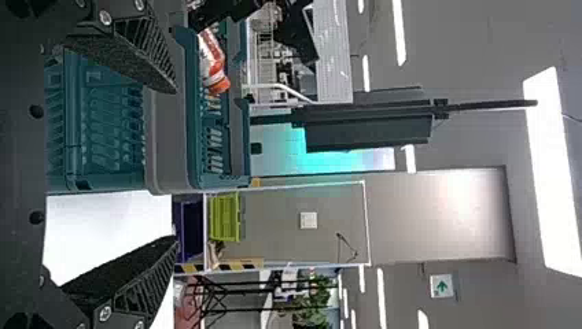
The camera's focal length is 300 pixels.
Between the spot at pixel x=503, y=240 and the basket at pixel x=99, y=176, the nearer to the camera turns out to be the basket at pixel x=99, y=176.
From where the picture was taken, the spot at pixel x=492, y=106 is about 1.57m away.
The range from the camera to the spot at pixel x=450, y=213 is 2.26m.
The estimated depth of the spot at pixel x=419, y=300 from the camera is 3.93m.
